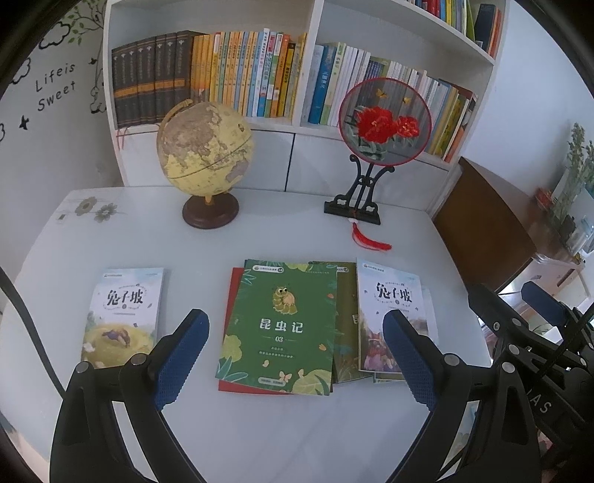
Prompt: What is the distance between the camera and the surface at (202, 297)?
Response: I'd estimate 375 millimetres.

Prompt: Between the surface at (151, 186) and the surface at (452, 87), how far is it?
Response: Approximately 912 millimetres.

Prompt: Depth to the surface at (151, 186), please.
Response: I'd estimate 556 millimetres.

